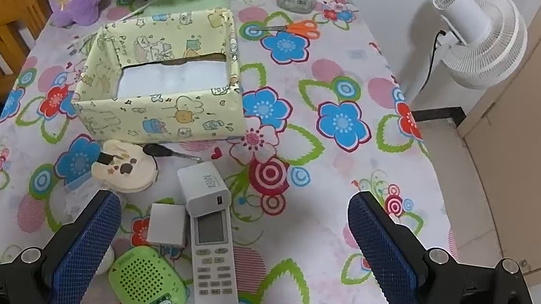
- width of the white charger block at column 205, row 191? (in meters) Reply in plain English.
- The breadth of the white charger block at column 205, row 191 is about 0.044 m.
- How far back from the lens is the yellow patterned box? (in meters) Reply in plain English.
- Looking through the camera, the yellow patterned box is about 0.411 m away.
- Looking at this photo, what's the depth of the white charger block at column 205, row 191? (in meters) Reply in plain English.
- The range from the camera to the white charger block at column 205, row 191 is 0.288 m.
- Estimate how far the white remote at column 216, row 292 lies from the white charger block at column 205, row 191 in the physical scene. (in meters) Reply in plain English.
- Taking depth into account, the white charger block at column 205, row 191 and the white remote at column 216, row 292 are 0.106 m apart.
